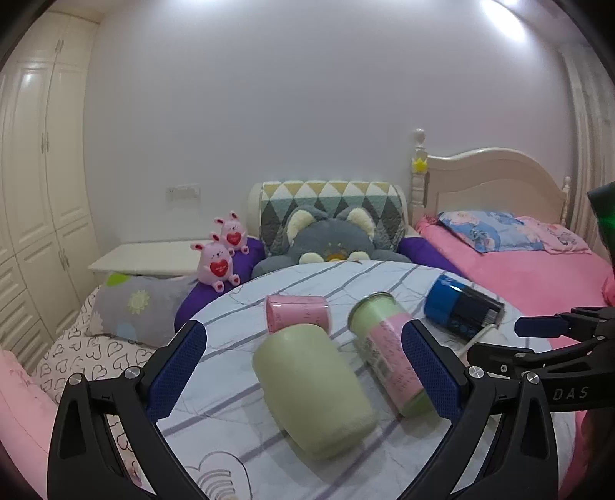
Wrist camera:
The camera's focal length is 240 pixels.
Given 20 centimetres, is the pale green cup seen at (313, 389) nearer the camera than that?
yes
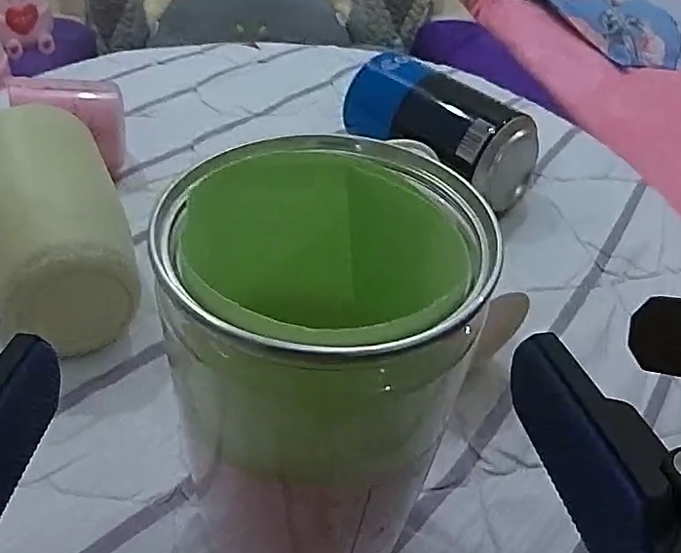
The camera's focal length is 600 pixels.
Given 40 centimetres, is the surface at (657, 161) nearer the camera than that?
no
